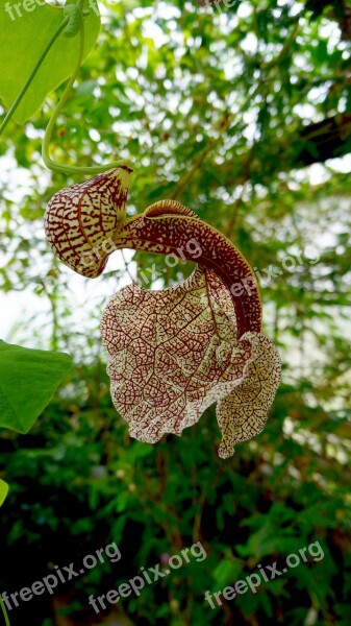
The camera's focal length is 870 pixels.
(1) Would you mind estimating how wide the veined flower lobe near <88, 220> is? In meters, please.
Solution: Approximately 0.023 m.
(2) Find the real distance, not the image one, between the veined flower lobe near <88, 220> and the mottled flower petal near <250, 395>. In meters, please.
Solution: Just about 0.081 m.
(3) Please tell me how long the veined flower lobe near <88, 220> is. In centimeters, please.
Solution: It comes to about 3.5 cm.
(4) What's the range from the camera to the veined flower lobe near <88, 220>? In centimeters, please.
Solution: About 27.1 cm from the camera.
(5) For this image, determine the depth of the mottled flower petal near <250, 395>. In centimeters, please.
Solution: About 29.3 cm.
